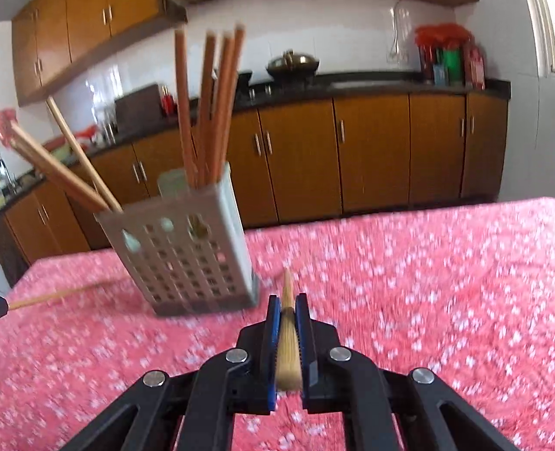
* **the spot at pixel (419, 214) camera depth:** 0.4 m.
* **depth to the spot at pixel (63, 201):** 1.5 m.
* **the spot at pixel (438, 222) to the spot at pixel (209, 126) depth separation:** 0.2 m.
* **depth of the spot at pixel (260, 172):** 1.4 m.
* **Euclidean distance the spot at pixel (260, 172) to the spot at pixel (419, 214):** 1.1 m.
* **the spot at pixel (382, 212) to the spot at pixel (137, 130) straight line:** 1.6 m.
* **the spot at pixel (137, 130) z distance from camera:** 1.5 m.
